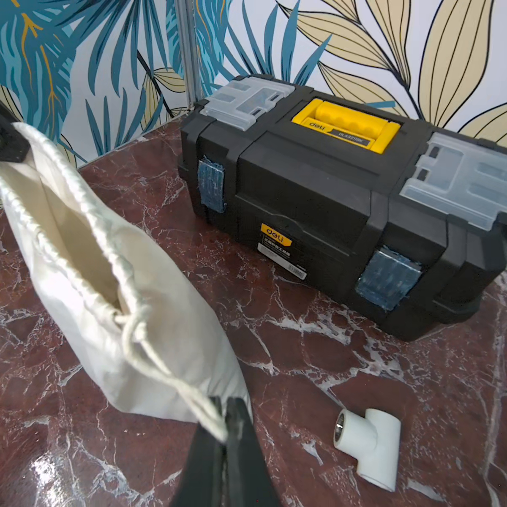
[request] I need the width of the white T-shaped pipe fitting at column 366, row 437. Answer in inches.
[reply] 2.4 in
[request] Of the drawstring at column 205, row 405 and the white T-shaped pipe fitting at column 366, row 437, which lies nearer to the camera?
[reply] The drawstring
